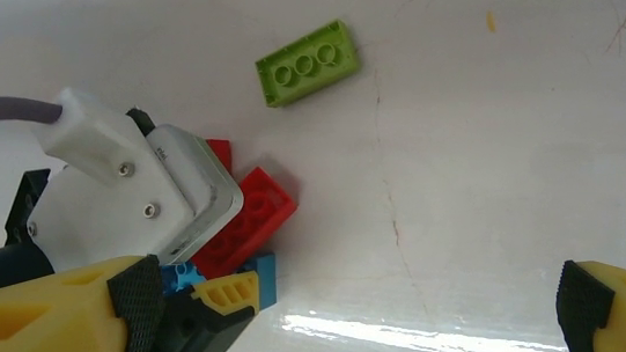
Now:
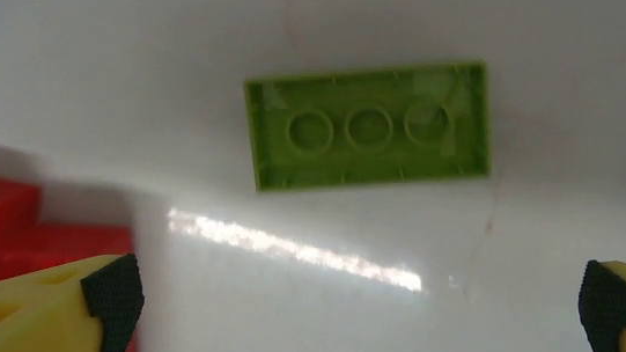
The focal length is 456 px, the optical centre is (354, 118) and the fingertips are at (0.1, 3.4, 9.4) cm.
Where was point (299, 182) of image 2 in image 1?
[283, 97]
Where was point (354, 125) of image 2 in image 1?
[298, 66]
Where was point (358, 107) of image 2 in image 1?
[297, 57]
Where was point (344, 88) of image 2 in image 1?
[290, 51]
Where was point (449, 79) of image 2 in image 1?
[328, 32]
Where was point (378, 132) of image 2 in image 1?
[308, 65]
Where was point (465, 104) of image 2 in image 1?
[339, 40]
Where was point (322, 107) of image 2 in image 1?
[284, 62]
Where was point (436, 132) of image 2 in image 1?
[331, 57]
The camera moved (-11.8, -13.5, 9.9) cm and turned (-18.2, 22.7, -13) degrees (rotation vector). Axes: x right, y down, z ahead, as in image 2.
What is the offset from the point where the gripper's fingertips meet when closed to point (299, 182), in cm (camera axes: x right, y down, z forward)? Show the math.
Match in image 1: (283, 97)
Lens distortion: small
Without the rotation = (283, 97) rotated by (18.2, -22.7, 13) degrees = (87, -117)
Disparity in y = -117 − 182 = -299 px
Pixels from centre = -117 − 118 = -235 px
Depth = (focal length × move down − pixels from centre × move ahead) / disparity = (456 × (-13.5) − (-235) × 9.9) / (-299) = (-6156 − (-2326.5)) / (-299) = -3829.5 / (-299) = 12.8 cm
Right of the camera = (x − centre x) × depth / focal length = (299 − 354) × 12.8 / 456 = -1.5 cm
Down from the camera = (y − centre y) × depth / focal length = (182 − 118) × 12.8 / 456 = 1.8 cm
From the fingertips = (right, down, depth) − fingertips = (-1.5, 1.8, 12.8) − (0.1, 3.4, 9.4) = (-1.6, -1.6, 3.4) cm
Would closing now pinch that exact spot? no
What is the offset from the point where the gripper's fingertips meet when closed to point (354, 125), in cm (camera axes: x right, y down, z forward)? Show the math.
Match in image 1: (298, 66)
Lens distortion: small
Without the rotation = (298, 66) rotated by (18.2, -22.7, 13) degrees = (113, -152)
Disparity in y = -152 − 125 = -277 px
Pixels from centre = -152 − 118 = -270 px
Depth = (focal length × move down − pixels from centre × move ahead) / disparity = (456 × (-13.5) − (-270) × 9.9) / (-277) = (-6156 − (-2673)) / (-277) = -3483 / (-277) = 12.6 cm
Right of the camera = (x − centre x) × depth / focal length = (354 − 354) × 12.6 / 456 = 0.0 cm
Down from the camera = (y − centre y) × depth / focal length = (125 − 118) × 12.6 / 456 = 0.2 cm
From the fingertips = (right, down, depth) − fingertips = (0.0, 0.2, 12.6) − (0.1, 3.4, 9.4) = (-0.1, -3.2, 3.2) cm
Would closing now pinch that exact spot? no
